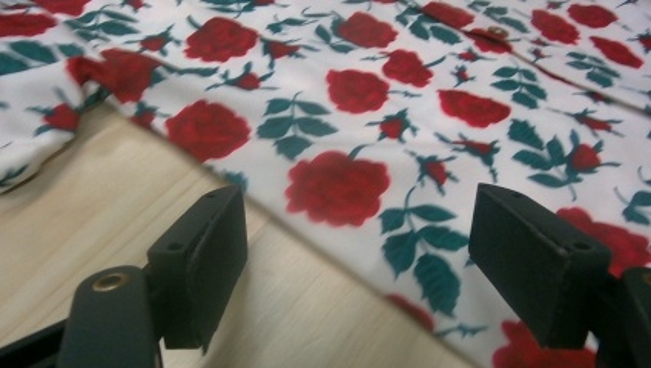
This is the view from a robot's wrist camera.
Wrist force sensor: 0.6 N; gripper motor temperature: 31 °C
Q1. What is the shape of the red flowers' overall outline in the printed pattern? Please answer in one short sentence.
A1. Most of the red flowers are roughly round with uneven edges.

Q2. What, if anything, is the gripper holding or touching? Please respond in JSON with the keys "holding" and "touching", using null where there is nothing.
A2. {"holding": null, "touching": null}

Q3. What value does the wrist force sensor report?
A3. 0.6 N

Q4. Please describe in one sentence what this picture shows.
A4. The picture shows the two dark fingers of an open gripper above a white fabric printed with red roses and green leaves, which is spread over a pale wooden surface.

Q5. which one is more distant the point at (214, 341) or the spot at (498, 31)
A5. The spot at (498, 31).

